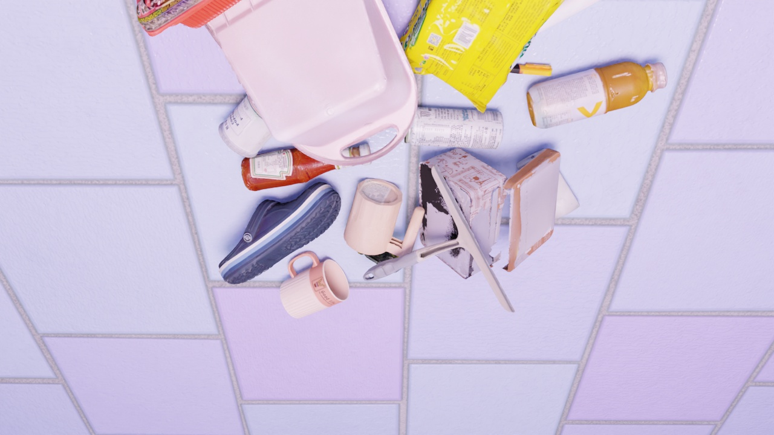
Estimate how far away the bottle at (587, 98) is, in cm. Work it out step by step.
Endpoints: (528, 108), (666, 74)
Actual size ≈ 20.7 cm
Size in pixels = sqrt((666 - 528)^2 + (108 - 74)^2) = 142 px
Focal length ≈ 550 px
Depth = focal length * actual size / size in pixels = 550 * 20.7 / 142 = 80.2 cm
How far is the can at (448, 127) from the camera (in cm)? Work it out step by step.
Endpoints: (411, 125), (502, 130)
Actual size ≈ 14.1 cm
Size in pixels = sqrt((502 - 411)^2 + (130 - 125)^2) = 91 px
Depth = focal length * actual size / size in pixels = 550 * 14.1 / 91 = 85.2 cm
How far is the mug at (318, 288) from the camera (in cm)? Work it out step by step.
Endpoints: (280, 287), (349, 287)
Actual size ≈ 13.1 cm
Size in pixels = 349 - 280 = 69 px
Depth = focal length * actual size / size in pixels = 550 * 13.1 / 69 = 104.4 cm
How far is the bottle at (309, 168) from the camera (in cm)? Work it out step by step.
Endpoints: (241, 173), (370, 152)
Actual size ≈ 21.0 cm
Size in pixels = sqrt((370 - 241)^2 + (173 - 152)^2) = 131 px
Depth = focal length * actual size / size in pixels = 550 * 21.0 / 131 = 88.2 cm
